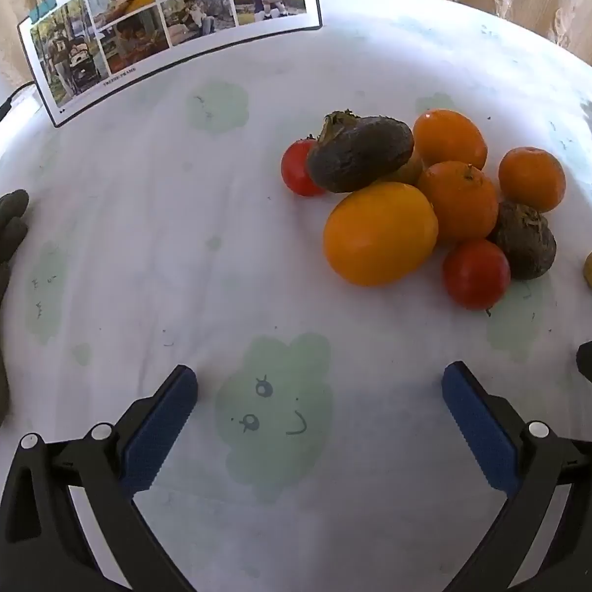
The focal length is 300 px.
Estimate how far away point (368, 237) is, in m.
0.097
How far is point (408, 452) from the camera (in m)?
0.098
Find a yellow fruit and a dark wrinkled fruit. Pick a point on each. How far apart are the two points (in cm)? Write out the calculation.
Yellow fruit: at (380, 232), depth ≈ 9.6 cm
Dark wrinkled fruit: at (522, 235), depth ≈ 11.0 cm
Gap in the image plane ≈ 7.0 cm
Depth gap = 11.0 - 9.6 = 1.4 cm
Distance = √(gap in the image plane² + depth gap²) = √(7.0² + 1.4²) = 7.1 cm
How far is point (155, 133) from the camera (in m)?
0.166
